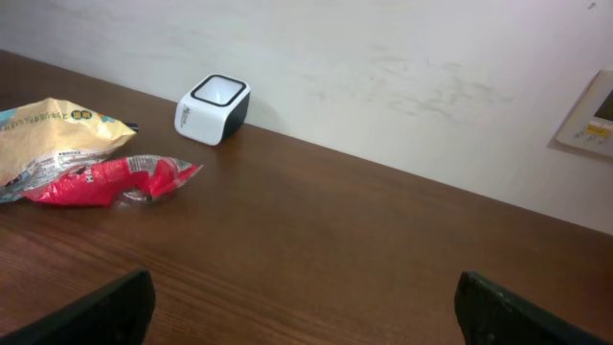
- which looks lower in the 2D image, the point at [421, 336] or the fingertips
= the point at [421, 336]
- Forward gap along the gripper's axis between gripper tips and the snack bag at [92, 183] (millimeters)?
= 212
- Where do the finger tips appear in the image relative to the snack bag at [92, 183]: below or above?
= below
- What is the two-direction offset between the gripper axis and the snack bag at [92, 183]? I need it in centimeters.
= left: 22.0 / down: 7.3
